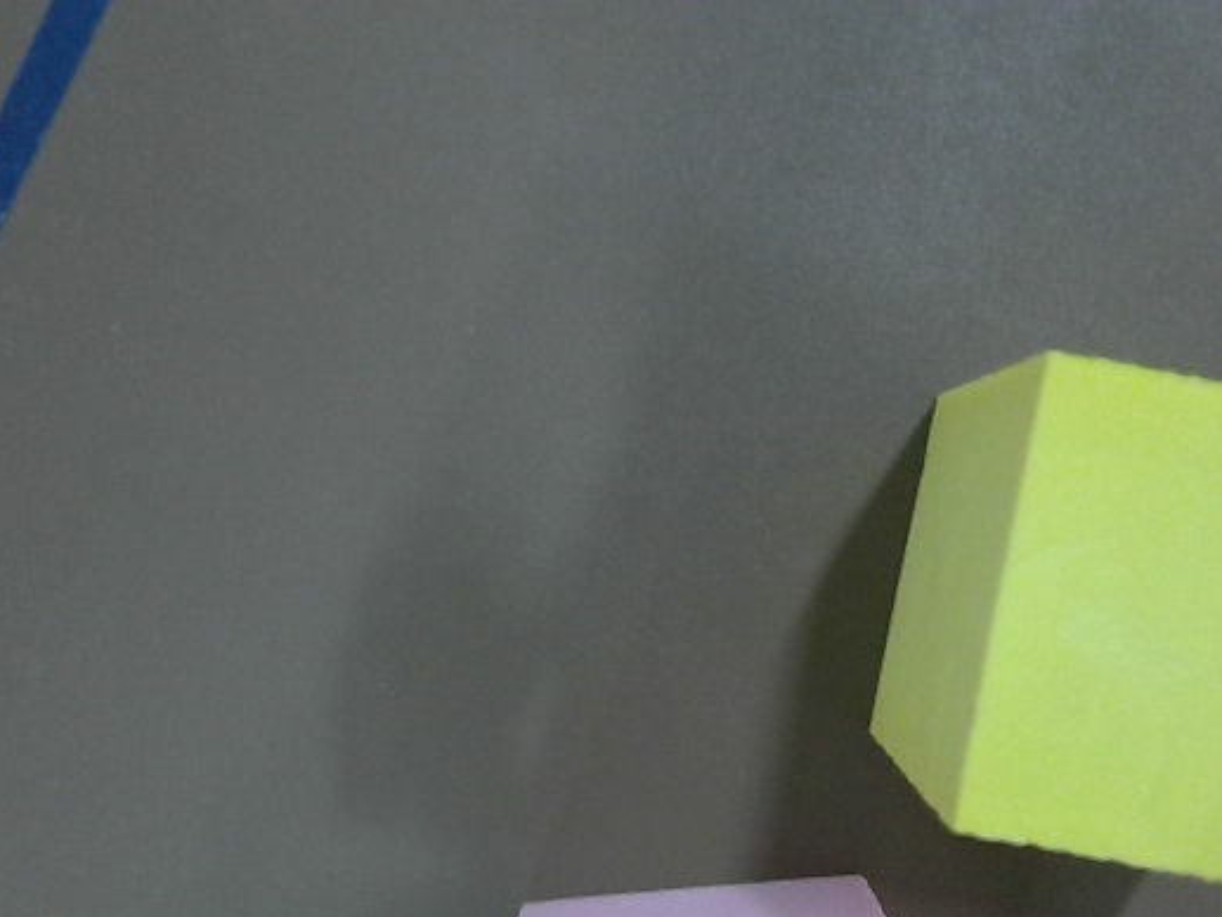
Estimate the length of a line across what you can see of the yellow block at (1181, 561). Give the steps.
Real span: about 6.0 cm
Opposite edges: (1125, 861), (1216, 383)
Apparent span = sqrt((1216 - 1125)^2 + (861 - 383)^2) = 487 px
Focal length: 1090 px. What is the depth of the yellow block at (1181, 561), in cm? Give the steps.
Depth = focal length * real span / apparent span = 1090 * 6.0 / 487 = 13.4 cm
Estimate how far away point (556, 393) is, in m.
0.197
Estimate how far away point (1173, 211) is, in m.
0.191
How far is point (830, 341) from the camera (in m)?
0.194
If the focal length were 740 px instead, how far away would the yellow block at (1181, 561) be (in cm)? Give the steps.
Depth = focal length * real span / apparent span = 740 * 6.0 / 487 = 9.1 cm
